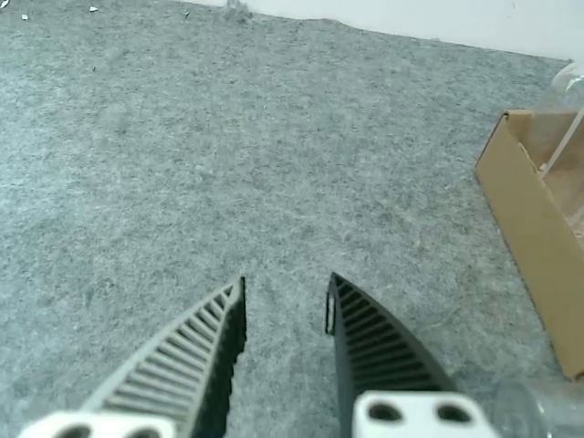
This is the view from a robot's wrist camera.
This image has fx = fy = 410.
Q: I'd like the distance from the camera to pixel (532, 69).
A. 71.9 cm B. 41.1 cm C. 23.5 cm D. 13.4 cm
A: B
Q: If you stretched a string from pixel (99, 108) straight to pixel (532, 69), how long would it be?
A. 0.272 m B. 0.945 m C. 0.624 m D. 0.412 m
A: D
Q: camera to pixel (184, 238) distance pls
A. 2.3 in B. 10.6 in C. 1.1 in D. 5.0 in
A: B
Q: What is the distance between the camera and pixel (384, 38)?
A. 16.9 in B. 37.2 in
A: A
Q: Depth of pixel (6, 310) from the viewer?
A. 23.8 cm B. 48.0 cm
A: A
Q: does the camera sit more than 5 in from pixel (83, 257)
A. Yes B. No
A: A
